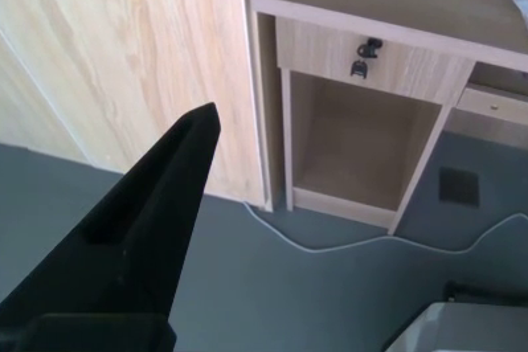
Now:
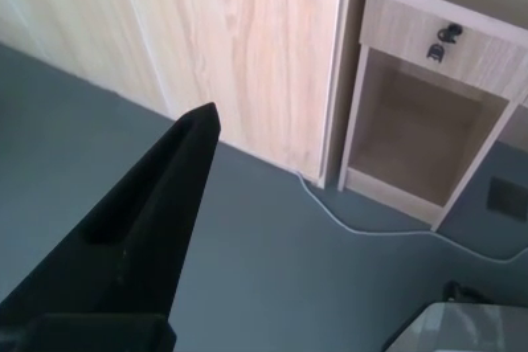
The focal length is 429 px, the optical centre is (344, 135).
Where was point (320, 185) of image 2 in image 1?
[268, 209]
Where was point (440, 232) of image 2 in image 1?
[397, 234]
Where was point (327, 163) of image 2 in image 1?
[270, 187]
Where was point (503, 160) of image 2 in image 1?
[447, 149]
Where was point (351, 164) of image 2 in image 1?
[296, 184]
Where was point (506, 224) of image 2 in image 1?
[460, 213]
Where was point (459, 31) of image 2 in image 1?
[379, 44]
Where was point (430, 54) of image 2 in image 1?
[354, 71]
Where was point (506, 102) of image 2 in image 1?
[439, 107]
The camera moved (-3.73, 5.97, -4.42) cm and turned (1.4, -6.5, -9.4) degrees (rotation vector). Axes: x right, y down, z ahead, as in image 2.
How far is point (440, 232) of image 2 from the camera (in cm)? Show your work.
Same point in image 1: (397, 234)
Lens distortion: small
Corrected for the turn = (397, 234) rotated by (-1.4, 6.5, 9.4) degrees = (429, 259)
Shift in y = 259 − 232 = 27 px
Pixels from centre = 259 − 135 = 124 px
Depth = (focal length × move down − pixels from centre × move ahead) ÷ shift = (429 × 5.97 − 124 × (-4.42)) ÷ 27 = (2561.13 − (-548.08)) ÷ 27 = 3109.21 ÷ 27 = 115.2 cm
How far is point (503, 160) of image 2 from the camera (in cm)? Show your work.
Same point in image 1: (447, 149)
Lens distortion: small
Corrected for the turn = (447, 149) rotated by (-1.4, 6.5, 9.4) degrees = (495, 181)
Shift in y = 181 − 160 = 21 px
Pixels from centre = 181 − 135 = 46 px
Depth = (focal length × move down − pixels from centre × move ahead) ÷ shift = (429 × 5.97 − 46 × (-4.42)) ÷ 21 = (2561.13 − (-203.32)) ÷ 21 = 2764.45 ÷ 21 = 131.6 cm
